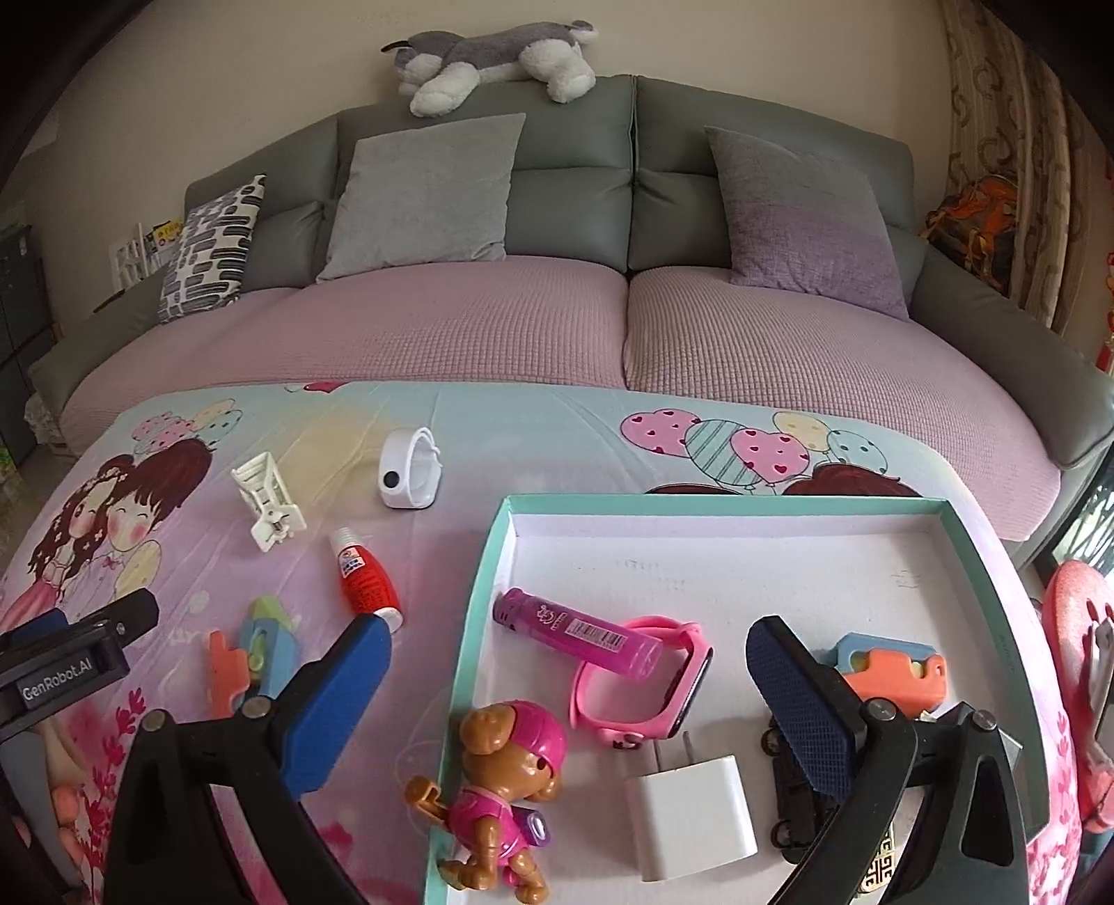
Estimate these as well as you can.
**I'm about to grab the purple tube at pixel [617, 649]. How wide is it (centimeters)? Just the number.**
1.9

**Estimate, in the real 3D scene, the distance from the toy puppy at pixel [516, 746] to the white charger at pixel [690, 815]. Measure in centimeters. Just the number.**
6.5

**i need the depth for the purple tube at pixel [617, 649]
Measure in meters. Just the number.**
0.157

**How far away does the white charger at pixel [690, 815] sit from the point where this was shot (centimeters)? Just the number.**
11.0

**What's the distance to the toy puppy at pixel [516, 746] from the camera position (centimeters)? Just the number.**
12.5

